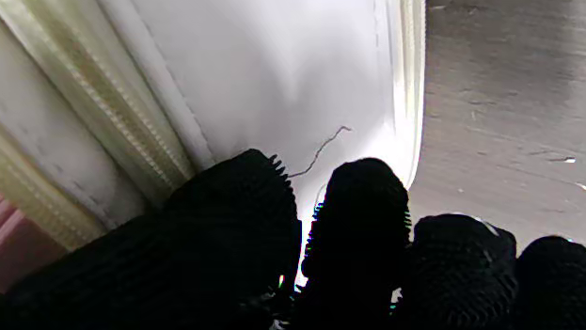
Please report the distance between the lens and pixel (537, 17). (in centimetres) -> about 12.3 cm
How far is it from pixel (474, 180) over to pixel (58, 197) in centimetres? -> about 15.4 cm
Guess how far pixel (474, 180) is from the lens. (in centimetres) -> about 19.0 cm
So how far away from us is pixel (276, 257) in this picture in centimetres? -> about 9.0 cm
Looking at this photo, what's the depth of pixel (142, 109) in centimetres? -> about 7.9 cm
